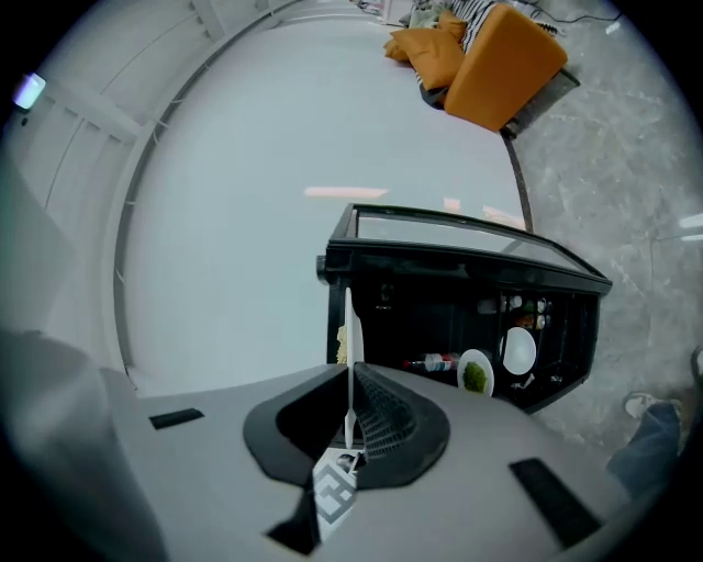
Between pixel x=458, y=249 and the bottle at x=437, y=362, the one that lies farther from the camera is the bottle at x=437, y=362.
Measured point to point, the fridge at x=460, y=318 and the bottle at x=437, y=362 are 18.4 centimetres apart.
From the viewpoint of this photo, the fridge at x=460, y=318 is 54.4 centimetres away.
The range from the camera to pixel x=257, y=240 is 61.4 centimetres.
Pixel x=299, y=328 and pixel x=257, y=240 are 39.2 centimetres apart.
